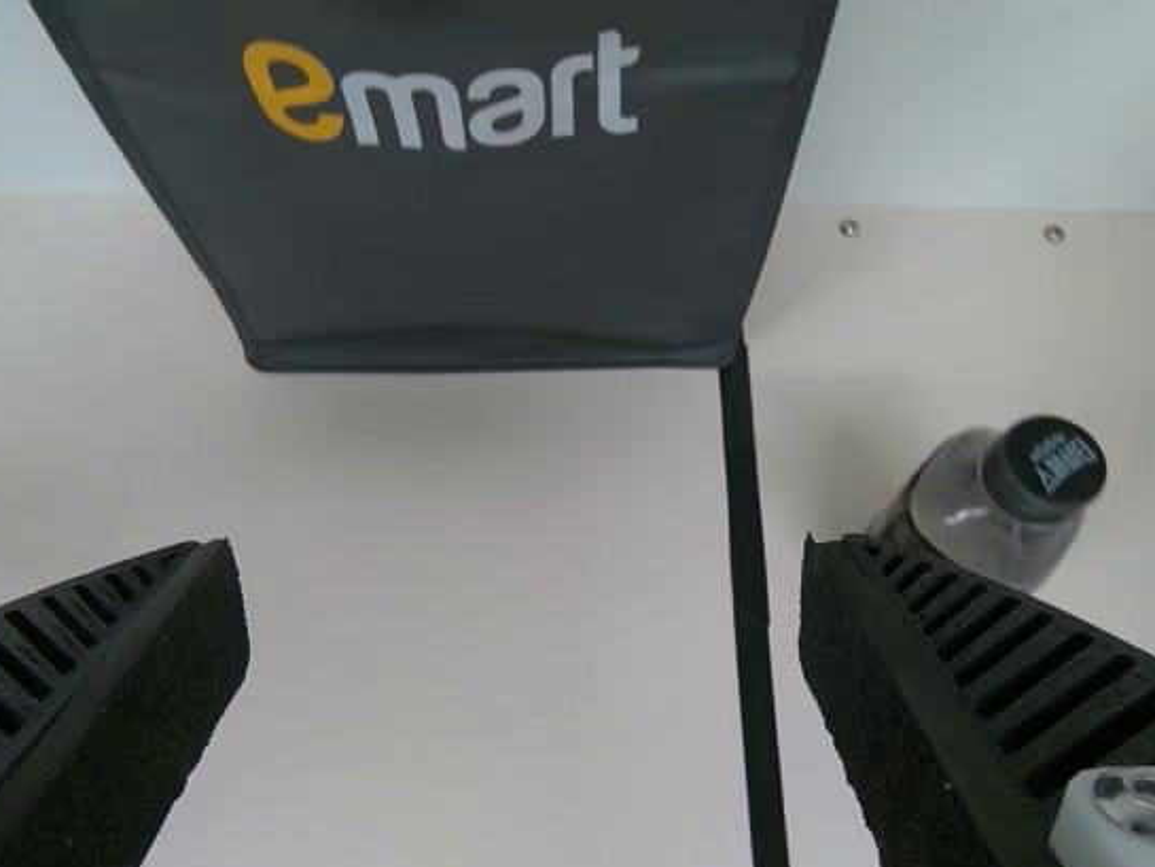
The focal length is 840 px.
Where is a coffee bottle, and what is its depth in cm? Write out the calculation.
Pixel: (973, 516)
Edge pixels: (927, 461), (1081, 519)
Apparent size = sqrt((1081 - 927)^2 + (519 - 461)^2) = 165 px
Real size: about 6.1 cm
Distance = focal length * real size / apparent size = 840 * 6.1 / 165 = 31.1 cm
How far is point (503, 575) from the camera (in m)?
0.456
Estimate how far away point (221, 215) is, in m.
0.385
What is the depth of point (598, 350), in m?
0.499
